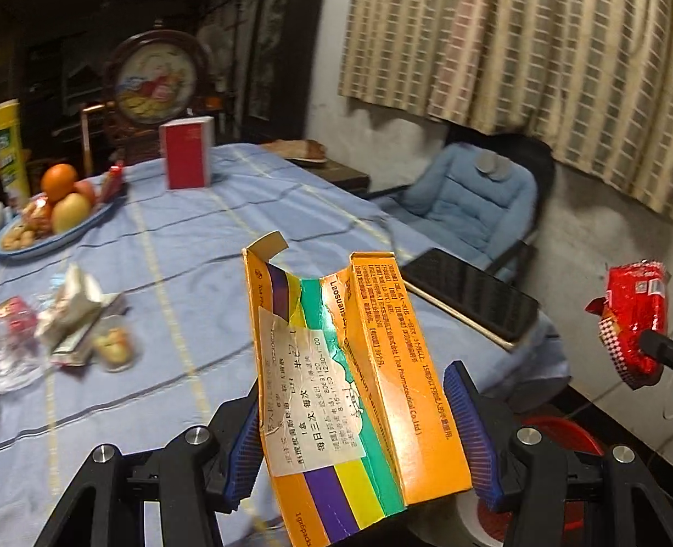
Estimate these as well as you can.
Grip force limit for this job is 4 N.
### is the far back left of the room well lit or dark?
It's quite dark back there.

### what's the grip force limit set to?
4 N

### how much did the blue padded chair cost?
Can't tell the chair's price from a photo.

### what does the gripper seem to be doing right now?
Holding an open, torn cardboard box

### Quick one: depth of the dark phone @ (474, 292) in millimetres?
361 mm.

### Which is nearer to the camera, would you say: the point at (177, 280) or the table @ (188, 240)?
The point at (177, 280).

